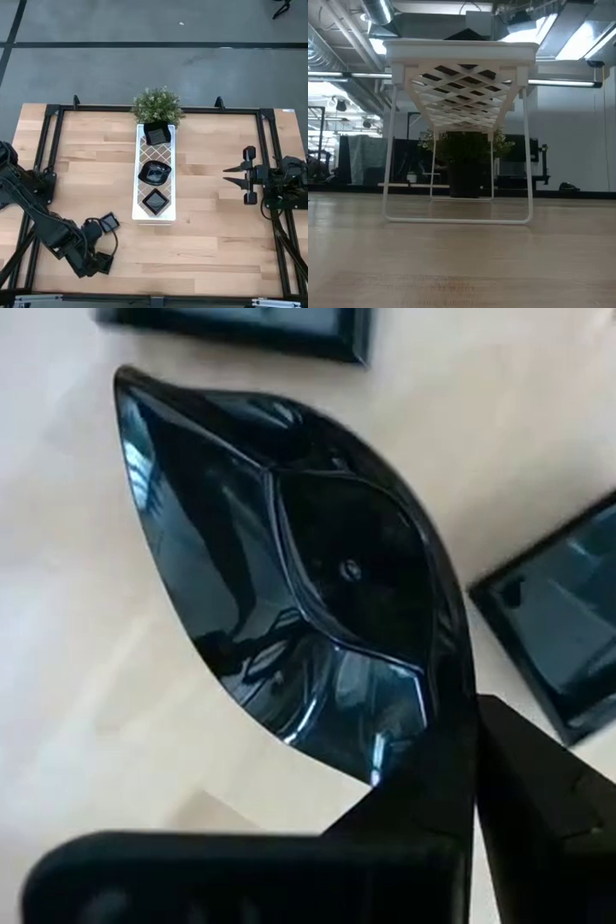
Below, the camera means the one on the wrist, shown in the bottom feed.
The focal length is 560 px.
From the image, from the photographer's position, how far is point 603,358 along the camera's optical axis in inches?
5.70

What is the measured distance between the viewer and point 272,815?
18.8cm

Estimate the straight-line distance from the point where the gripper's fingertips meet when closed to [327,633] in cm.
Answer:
3.3

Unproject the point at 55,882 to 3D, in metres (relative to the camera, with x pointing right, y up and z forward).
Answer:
(-0.016, -0.017, 0.038)

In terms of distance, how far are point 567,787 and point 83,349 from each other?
15.2cm

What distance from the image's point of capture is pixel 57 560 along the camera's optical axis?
0.166 m

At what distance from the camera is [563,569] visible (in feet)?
0.509

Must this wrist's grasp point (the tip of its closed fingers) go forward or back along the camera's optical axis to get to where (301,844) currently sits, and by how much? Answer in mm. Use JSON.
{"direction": "back", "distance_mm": 70}

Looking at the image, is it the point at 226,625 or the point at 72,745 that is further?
the point at 72,745

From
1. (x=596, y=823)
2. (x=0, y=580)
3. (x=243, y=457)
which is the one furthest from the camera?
(x=0, y=580)

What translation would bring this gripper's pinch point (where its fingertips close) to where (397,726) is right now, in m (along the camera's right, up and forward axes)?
(-0.009, -0.003, 0.009)

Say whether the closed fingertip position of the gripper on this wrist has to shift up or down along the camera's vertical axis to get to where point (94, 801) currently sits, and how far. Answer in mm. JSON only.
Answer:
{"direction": "down", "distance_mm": 39}

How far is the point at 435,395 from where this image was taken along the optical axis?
0.492 feet

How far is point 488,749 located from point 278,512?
6.8cm

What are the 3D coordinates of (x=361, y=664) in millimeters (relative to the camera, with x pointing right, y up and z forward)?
(12, -10, 118)

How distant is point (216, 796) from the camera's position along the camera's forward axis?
0.613 feet

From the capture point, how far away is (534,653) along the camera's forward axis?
0.161m

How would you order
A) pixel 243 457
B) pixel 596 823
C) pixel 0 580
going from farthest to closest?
pixel 0 580 > pixel 243 457 > pixel 596 823

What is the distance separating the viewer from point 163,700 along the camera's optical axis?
0.584 feet

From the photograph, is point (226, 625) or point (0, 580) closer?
point (226, 625)

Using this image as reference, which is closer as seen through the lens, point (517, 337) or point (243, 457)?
point (243, 457)

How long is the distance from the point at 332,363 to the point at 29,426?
0.080 metres

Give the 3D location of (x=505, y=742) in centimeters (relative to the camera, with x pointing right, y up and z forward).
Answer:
(2.9, -1.8, 7.7)

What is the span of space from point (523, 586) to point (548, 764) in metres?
0.098

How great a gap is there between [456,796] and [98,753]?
0.146m

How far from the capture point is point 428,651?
111 mm

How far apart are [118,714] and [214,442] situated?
3.83 inches
